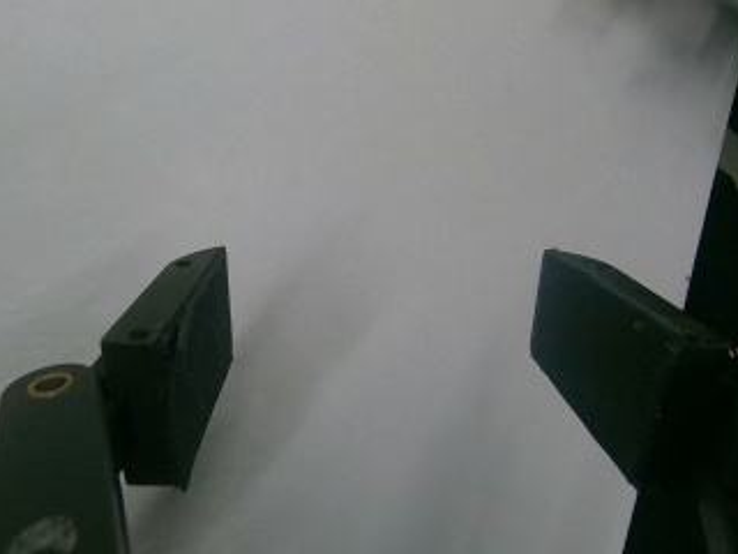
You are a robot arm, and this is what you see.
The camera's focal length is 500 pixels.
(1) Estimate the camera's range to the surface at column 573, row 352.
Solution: Approx. 94 mm.
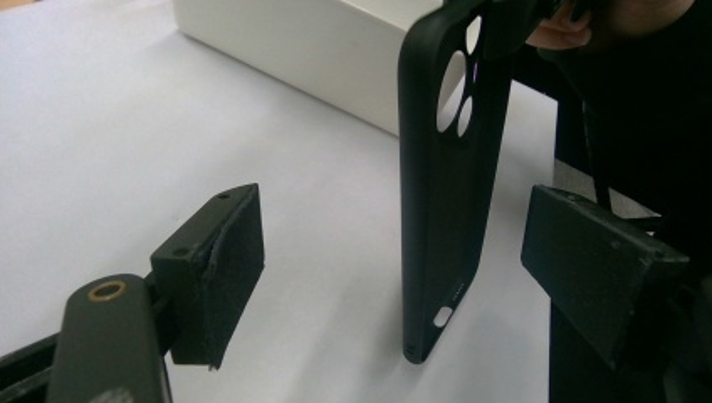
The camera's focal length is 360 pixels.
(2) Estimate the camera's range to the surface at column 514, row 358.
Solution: Approx. 223 mm.
